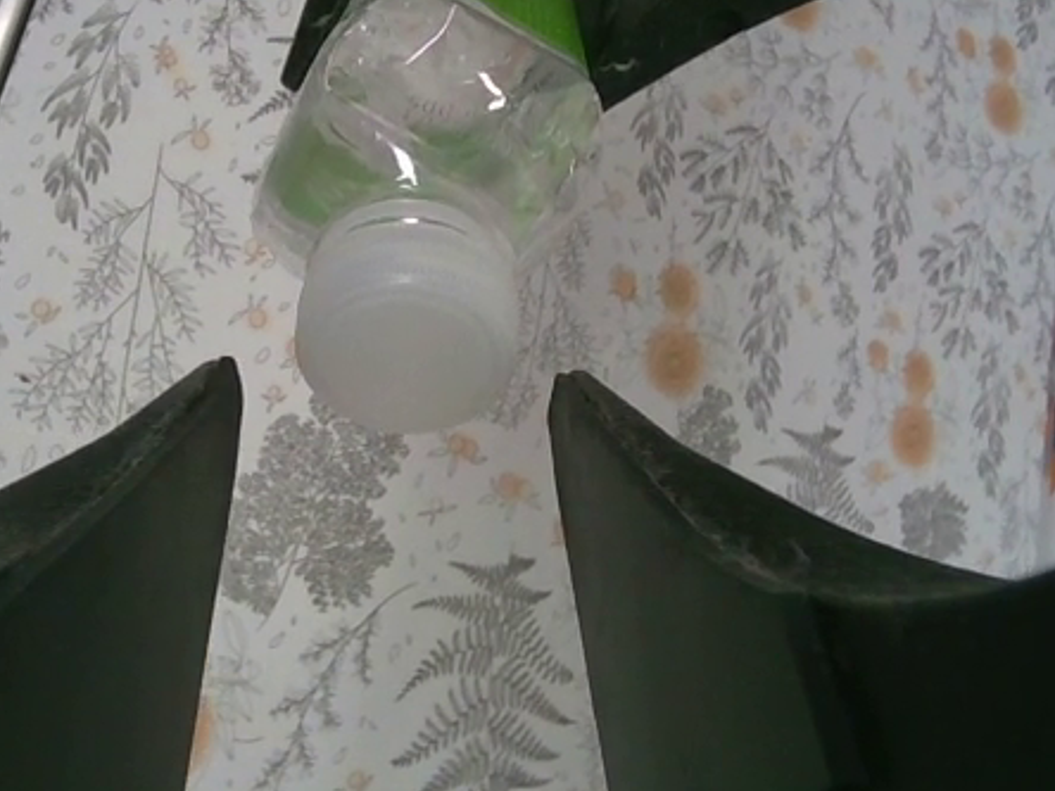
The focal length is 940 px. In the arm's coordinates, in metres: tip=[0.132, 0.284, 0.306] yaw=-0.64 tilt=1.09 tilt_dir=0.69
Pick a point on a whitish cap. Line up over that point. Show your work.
Whitish cap: at (395, 333)
Going straight down, the gripper lands at: (388, 389)
Gap right in the image ≈ 0.000 m
Gap up in the image ≈ 0.009 m
Image right, in the arm's axes = (cos(yaw), sin(yaw)) = (cos(-0.64), sin(-0.64)) = (0.802, -0.597)
Image up, in the arm's axes = (-sin(yaw), cos(yaw)) = (0.597, 0.802)
Move = gap right × image right + gap up × image up = 0.000 × (0.802, -0.597) + 0.009 × (0.597, 0.802) = (0.005, 0.007) m
Target = tip + move = (0.132, 0.284) + (0.005, 0.007) = (0.137, 0.291) m
Length of the move = √(0.005² + 0.007²) = 0.009 m
Already lined up (within 0.02 m)? 0.009 < 0.02, so yes
